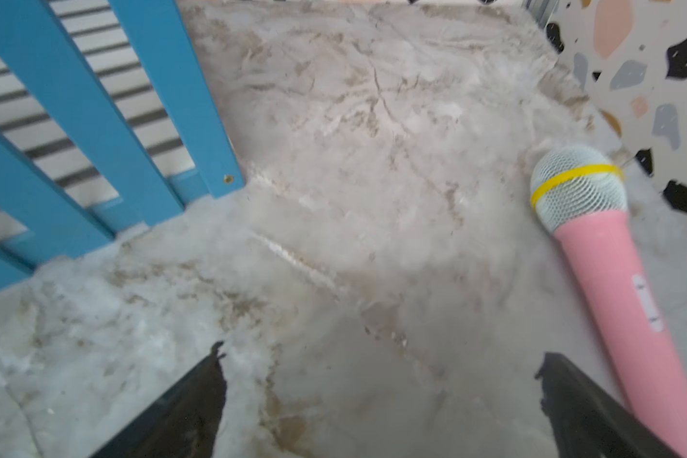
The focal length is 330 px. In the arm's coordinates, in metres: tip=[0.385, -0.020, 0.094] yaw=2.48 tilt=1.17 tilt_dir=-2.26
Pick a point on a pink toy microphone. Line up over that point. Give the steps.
Pink toy microphone: at (606, 274)
Going straight down, the gripper lands at: (374, 413)
Gap right in the picture ~ 0.119 m
Gap up in the picture ~ 0.056 m
Picture right, in the arm's axes = (cos(yaw), sin(yaw)) = (cos(2.48), sin(2.48)) = (-0.789, 0.614)
Picture up, in the arm's axes = (-sin(yaw), cos(yaw)) = (-0.614, -0.789)
Move = gap right * picture right + gap up * picture up = 0.119 * (-0.789, 0.614) + 0.056 * (-0.614, -0.789) = (-0.128, 0.029) m
Goal = tip + move = (0.385, -0.020) + (-0.128, 0.029) = (0.257, 0.009) m
Length of the move = sqrt((-0.128)**2 + 0.029**2) = 0.131 m
Already lined up (within 0.02 m)? 0.131 >= 0.02, so no
